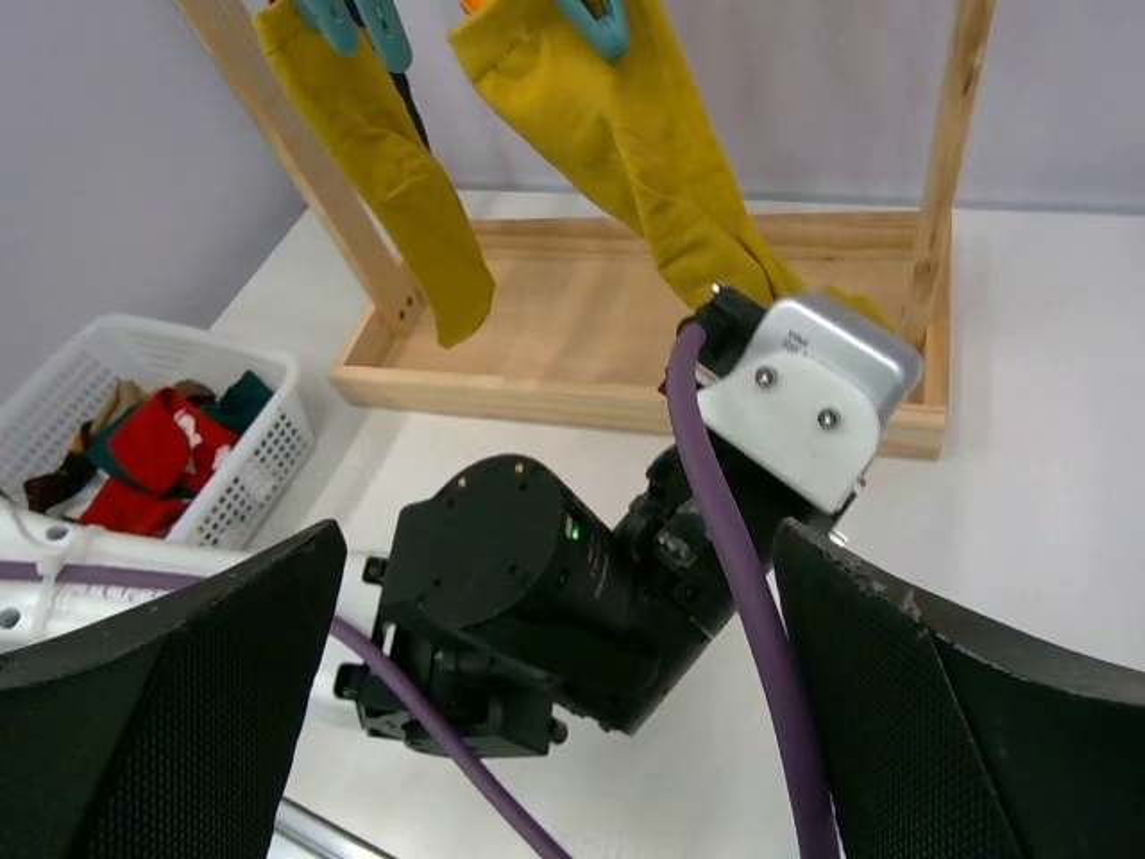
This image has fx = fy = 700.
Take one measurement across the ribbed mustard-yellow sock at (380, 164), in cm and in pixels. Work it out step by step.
Actual span: about 5.2 cm
Edge pixels: (351, 182), (420, 140)
Span in the image = sqrt((420 - 351)^2 + (182 - 140)^2) = 81 px
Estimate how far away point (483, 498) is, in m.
0.214
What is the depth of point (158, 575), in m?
0.270
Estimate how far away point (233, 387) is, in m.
0.706
